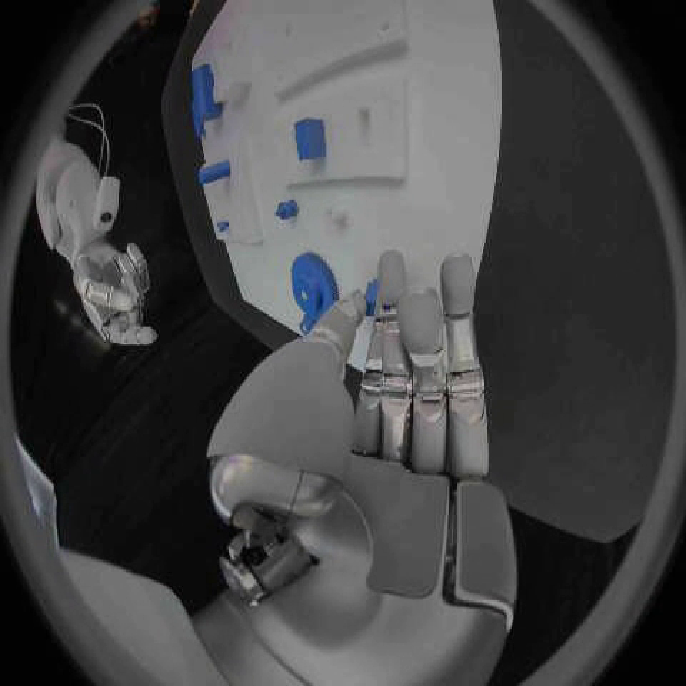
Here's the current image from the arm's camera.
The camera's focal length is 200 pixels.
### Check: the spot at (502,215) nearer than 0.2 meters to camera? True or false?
True

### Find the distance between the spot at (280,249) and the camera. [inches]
The depth is 8.2 inches.

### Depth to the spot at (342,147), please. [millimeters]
105 millimeters or so.

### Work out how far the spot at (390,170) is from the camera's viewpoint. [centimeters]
Depth: 9.7 centimeters.

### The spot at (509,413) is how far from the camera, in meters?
About 0.133 meters.

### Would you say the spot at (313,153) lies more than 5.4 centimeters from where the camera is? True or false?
True

